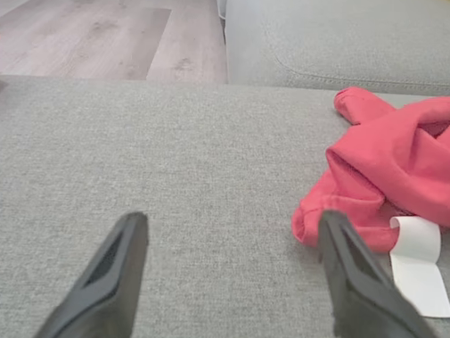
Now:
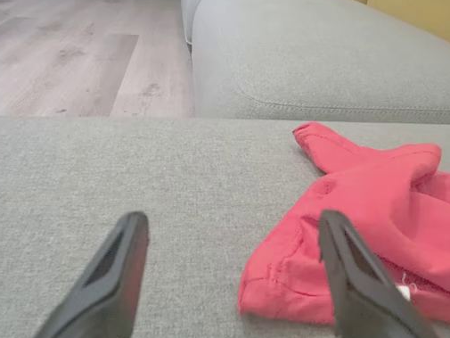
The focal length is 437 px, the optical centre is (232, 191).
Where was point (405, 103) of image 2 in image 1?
[444, 79]
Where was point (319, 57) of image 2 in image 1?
[358, 31]
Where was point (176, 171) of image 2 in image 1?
[225, 129]
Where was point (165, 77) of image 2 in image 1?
[197, 51]
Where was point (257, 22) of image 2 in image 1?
out of view
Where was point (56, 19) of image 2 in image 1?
out of view
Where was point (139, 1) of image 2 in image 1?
out of view
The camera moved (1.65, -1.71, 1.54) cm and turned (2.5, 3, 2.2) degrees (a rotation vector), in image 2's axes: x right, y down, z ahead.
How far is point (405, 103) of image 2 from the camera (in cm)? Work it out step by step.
In image 1: (444, 79)
Lens distortion: small
With the camera's turn undone = (444, 79) rotated by (-2.5, -3, -2.2) degrees = (411, 94)
Shift in y = 94 - 103 = -9 px, too small to triangulate
Depth ≈ 63.1 cm
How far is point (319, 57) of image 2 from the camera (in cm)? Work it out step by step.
In image 1: (358, 31)
Lens distortion: small
With the camera's turn undone = (358, 31) rotated by (-2.5, -3, -2.2) degrees = (326, 50)
Shift in x = 326 - 319 = 7 px, too small to triangulate
Depth ≈ 71.0 cm
